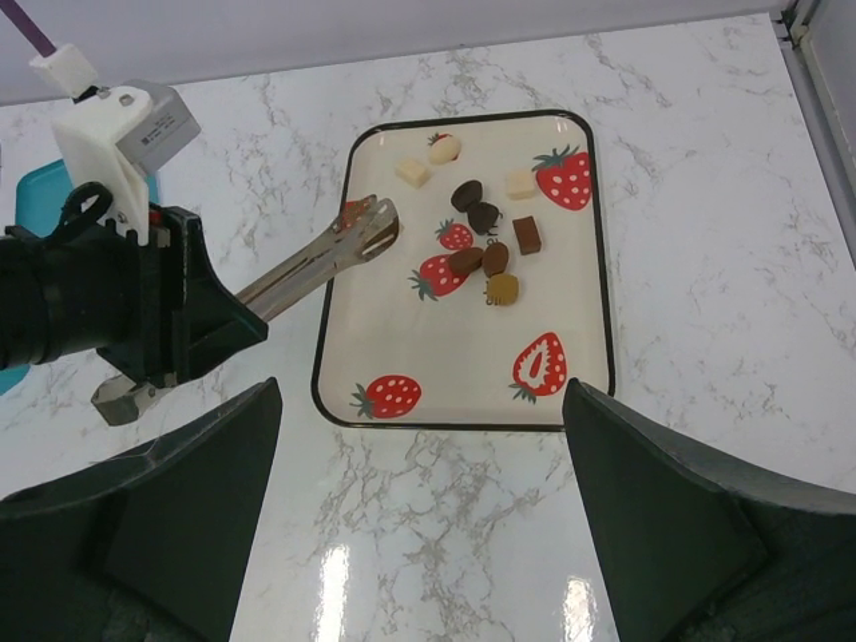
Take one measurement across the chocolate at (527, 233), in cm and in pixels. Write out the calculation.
Physical span ~ 3.5 cm
Endpoints: (523, 218), (532, 252)
Span in the image = sqrt((532 - 523)**2 + (252 - 218)**2) = 35 px
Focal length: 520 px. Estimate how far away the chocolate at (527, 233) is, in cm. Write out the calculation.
Distance = focal length * physical span / span in the image = 520 * 3.5 / 35 = 52.0 cm
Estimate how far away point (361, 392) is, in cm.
47.9
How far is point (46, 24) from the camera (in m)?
0.673
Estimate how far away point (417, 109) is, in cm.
62.6
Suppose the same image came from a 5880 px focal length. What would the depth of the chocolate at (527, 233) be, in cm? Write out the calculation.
Distance = focal length * physical span / span in the image = 5880 * 3.5 / 35 = 588.0 cm
